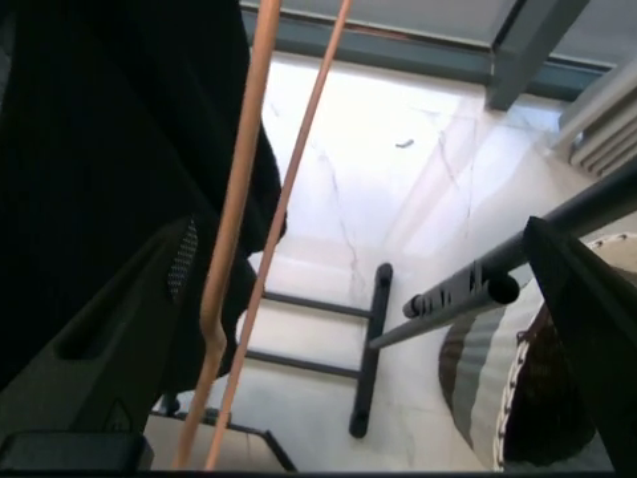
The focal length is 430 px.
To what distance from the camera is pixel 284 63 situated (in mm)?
1307

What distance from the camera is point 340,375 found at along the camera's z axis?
1.040 m

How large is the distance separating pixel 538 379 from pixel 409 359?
30.7cm

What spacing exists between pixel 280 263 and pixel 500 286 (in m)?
0.844

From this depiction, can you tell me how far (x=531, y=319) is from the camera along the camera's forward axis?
23.89 inches

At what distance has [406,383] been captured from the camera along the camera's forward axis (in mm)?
1062

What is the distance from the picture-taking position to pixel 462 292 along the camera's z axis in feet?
1.314

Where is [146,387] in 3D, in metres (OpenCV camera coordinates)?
(-0.067, 0.058, 0.167)

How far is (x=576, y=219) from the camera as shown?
0.750 feet

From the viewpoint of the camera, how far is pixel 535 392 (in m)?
1.007

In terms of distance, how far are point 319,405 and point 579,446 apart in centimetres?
55.7

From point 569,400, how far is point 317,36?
1.184 m

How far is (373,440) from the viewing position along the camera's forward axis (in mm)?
1021

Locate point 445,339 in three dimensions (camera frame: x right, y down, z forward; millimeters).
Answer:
(325, 255, 1085)

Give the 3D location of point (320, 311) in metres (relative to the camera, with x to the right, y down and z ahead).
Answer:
(0.008, 0.183, 1.088)

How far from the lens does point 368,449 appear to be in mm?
1014

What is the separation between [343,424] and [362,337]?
0.210 meters
